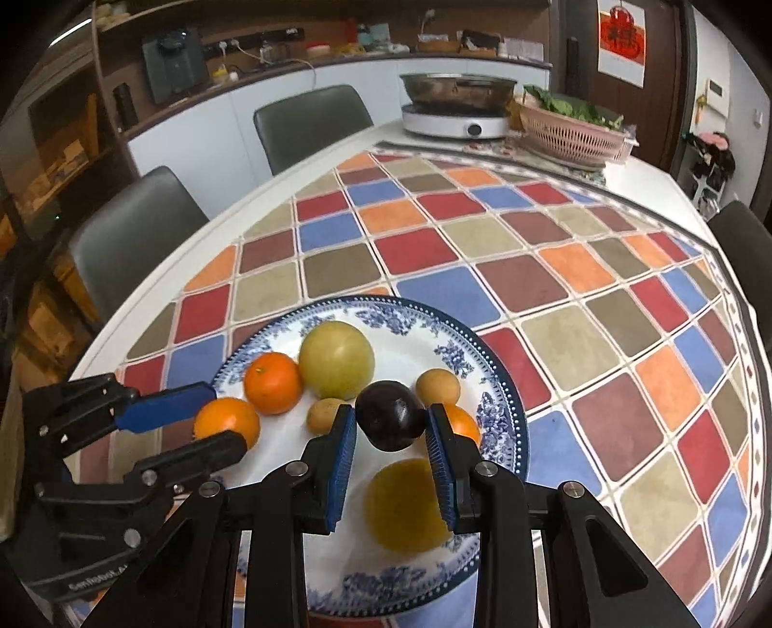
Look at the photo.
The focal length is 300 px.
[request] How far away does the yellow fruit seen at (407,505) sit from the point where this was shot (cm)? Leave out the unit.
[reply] 10.9
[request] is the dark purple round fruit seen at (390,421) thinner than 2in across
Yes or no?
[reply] Yes.
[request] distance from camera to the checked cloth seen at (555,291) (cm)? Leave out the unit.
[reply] 23.6
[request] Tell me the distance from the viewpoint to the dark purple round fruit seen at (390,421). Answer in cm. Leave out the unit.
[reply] 11.3
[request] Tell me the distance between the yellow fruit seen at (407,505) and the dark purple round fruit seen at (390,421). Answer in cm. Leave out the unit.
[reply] 3.8
